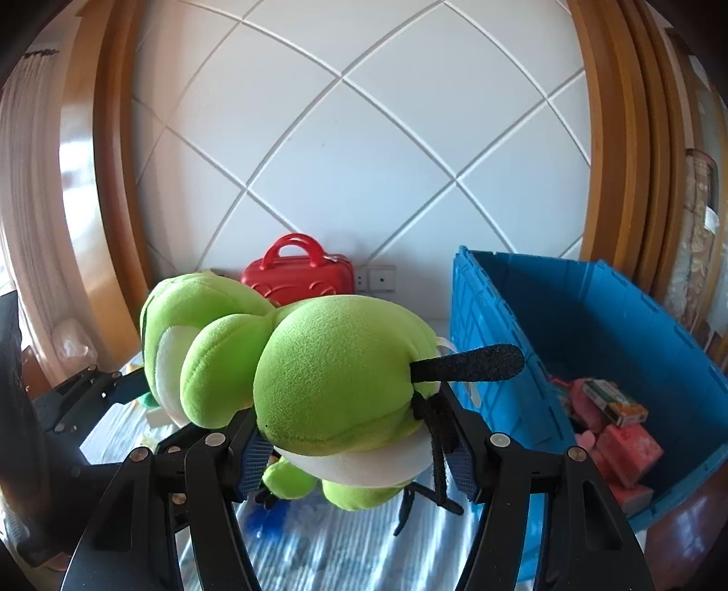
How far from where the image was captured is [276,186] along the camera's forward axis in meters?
0.694

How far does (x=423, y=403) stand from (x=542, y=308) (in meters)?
0.624

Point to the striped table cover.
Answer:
[318, 554]

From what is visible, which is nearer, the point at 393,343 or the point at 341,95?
the point at 393,343

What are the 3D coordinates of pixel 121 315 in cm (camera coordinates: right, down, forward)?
(-90.1, 2.2, 77.7)

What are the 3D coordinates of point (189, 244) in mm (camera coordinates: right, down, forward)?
(-564, -216, 792)

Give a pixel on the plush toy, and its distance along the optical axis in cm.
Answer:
[328,377], 8.6 cm

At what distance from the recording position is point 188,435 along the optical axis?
11.5cm

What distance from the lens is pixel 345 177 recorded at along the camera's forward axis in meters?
0.673

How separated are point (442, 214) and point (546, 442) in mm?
652

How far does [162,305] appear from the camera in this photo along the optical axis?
12.2 cm

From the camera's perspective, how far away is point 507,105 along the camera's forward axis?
0.520 meters

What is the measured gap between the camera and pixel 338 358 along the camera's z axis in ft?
0.292

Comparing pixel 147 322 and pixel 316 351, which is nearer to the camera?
pixel 316 351

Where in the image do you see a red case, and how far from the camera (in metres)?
(298,272), 0.644 metres

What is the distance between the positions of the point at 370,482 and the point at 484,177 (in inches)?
29.81

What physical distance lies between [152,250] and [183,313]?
3.216ft

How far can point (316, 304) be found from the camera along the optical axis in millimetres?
110

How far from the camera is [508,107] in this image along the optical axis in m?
0.522

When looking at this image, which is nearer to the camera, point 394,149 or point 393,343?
point 393,343

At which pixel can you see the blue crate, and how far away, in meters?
(591, 318), 0.502 meters
